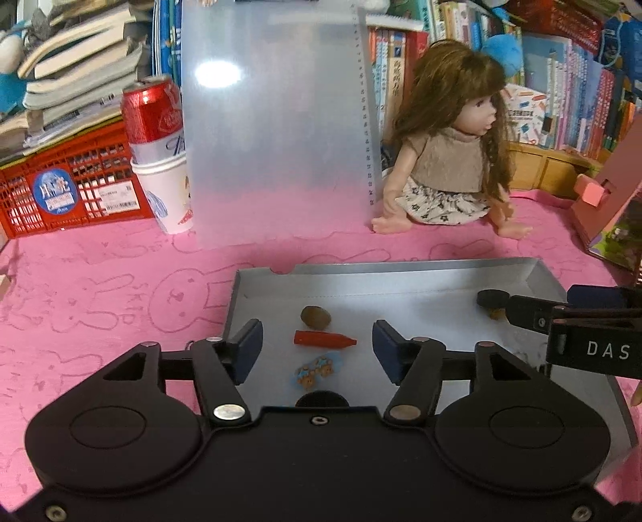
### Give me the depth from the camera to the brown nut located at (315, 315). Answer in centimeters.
23.1 cm

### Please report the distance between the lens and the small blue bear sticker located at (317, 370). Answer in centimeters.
19.3 cm

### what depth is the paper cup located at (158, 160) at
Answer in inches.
10.8 in

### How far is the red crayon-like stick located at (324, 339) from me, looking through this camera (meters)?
0.215 m

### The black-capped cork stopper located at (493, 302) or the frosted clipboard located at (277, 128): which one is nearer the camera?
the black-capped cork stopper

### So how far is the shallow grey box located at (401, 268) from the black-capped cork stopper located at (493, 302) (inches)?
3.7 in

